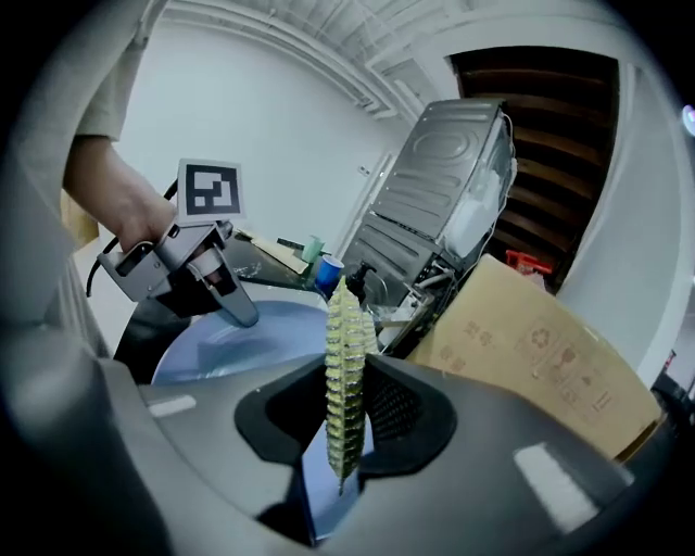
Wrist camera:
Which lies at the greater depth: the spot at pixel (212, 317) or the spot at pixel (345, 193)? the spot at pixel (345, 193)
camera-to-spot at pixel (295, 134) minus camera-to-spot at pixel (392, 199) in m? ~0.753 m
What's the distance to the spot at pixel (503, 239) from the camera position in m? ~1.487 m
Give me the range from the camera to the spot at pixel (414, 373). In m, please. ~0.069 m
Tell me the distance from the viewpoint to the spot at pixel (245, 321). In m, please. ~0.171 m
